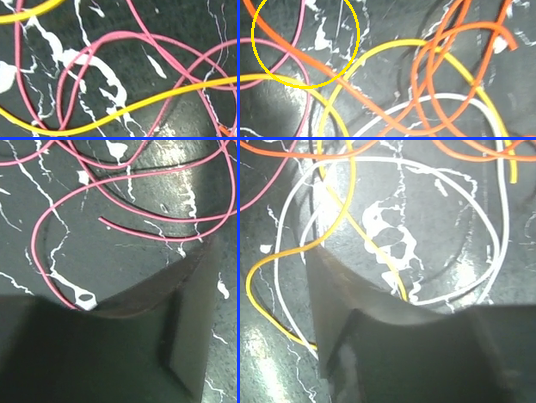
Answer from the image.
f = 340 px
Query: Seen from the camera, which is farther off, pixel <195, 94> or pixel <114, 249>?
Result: Pixel <114, 249>.
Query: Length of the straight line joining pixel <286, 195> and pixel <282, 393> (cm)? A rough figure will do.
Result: About 13 centimetres.
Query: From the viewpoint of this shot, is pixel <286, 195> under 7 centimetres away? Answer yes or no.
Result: No.
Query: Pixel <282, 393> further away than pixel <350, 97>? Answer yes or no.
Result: Yes.
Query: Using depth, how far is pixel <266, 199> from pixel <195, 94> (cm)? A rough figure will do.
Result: About 6 centimetres.
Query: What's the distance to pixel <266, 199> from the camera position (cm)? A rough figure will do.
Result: About 16 centimetres.
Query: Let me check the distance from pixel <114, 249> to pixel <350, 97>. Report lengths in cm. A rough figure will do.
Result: About 13 centimetres.
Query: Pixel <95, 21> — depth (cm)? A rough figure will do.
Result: About 13 centimetres.
